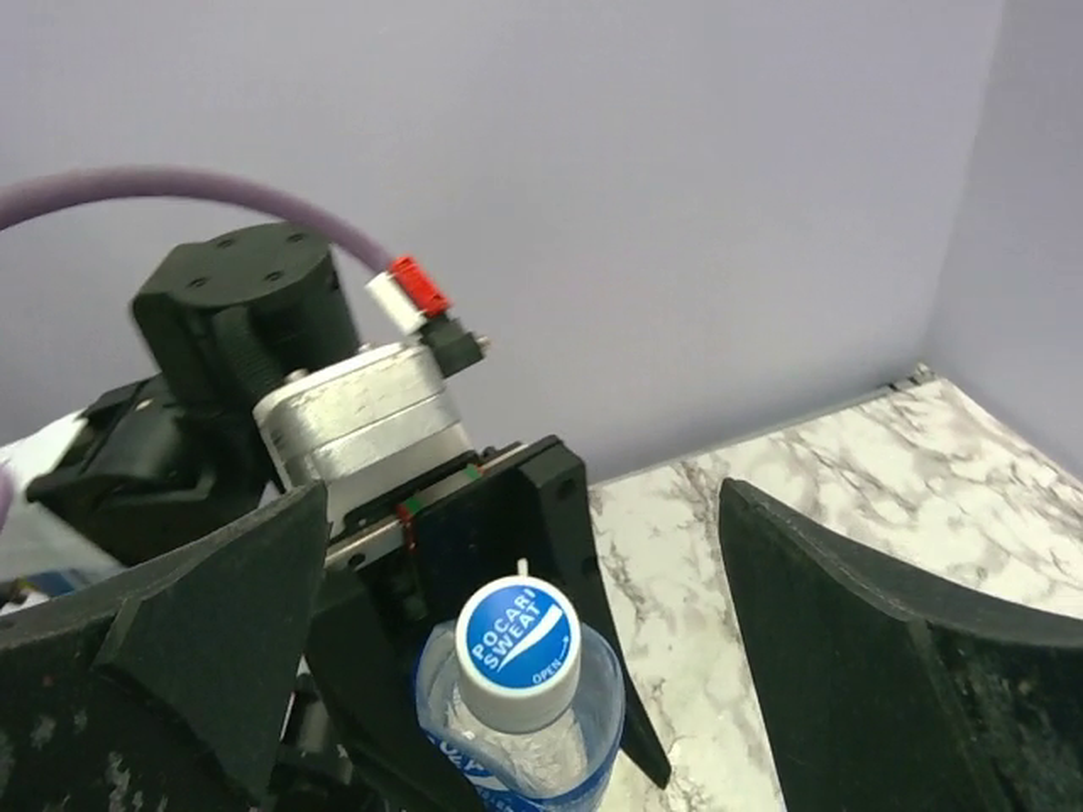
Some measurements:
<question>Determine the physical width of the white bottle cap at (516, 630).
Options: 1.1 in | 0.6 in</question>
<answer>1.1 in</answer>
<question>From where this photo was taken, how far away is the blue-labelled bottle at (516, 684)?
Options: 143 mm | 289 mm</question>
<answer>143 mm</answer>
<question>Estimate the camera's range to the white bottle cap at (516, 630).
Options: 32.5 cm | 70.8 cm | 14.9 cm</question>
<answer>14.9 cm</answer>
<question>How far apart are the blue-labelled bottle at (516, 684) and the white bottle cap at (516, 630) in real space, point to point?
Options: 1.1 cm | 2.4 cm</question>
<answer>1.1 cm</answer>
